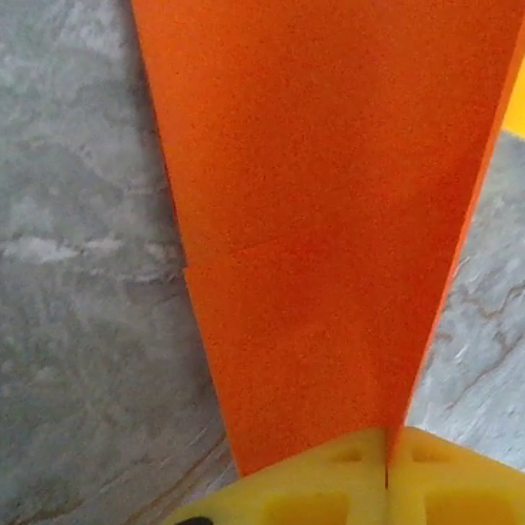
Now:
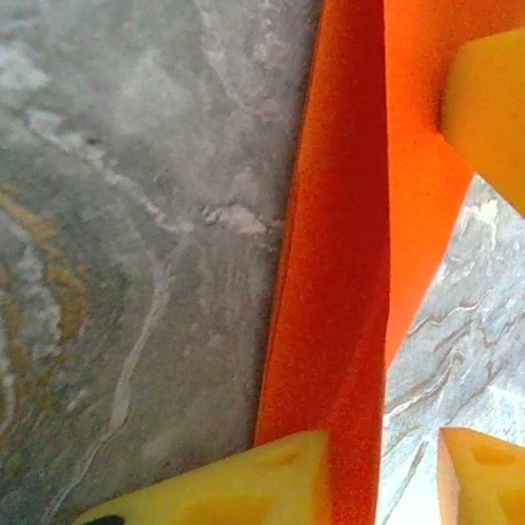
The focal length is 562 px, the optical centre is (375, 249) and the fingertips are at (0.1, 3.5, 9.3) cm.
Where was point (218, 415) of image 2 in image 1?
[77, 448]
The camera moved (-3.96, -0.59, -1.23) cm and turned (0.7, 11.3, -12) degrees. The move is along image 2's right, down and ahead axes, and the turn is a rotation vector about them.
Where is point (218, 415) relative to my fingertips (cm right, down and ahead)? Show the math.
Match in image 1: (77, 448)
Lens distortion: small
Corrected for the turn = (77, 448) rotated by (-0.7, -11.3, 12) degrees = (-129, 397)
Parallax in x = -129 - 218 = -347 px
Pixels from centre = -129 - 375 = -504 px
Depth = (focal length * move right - pixels from centre * move ahead) / parallax = (562 * (-3.96) - (-504) * (-1.23)) / (-347) = (-2225.52 - 619.92) / (-347) = -2845.44 / (-347) = 8.2 cm
Right of the camera = (x - centre x) * depth / focal length = (218 - 375) * 8.2 / 562 = -2.3 cm
Down from the camera = (y - centre y) * depth / focal length = (415 - 249) * 8.2 / 562 = 2.4 cm
From the fingertips = (right, down, depth) - fingertips = (-2.3, 2.4, 8.2) - (0.1, 3.5, 9.3) = (-2.4, -1.1, -1.1) cm
If I closed now, would that point be between the fingertips? maybe
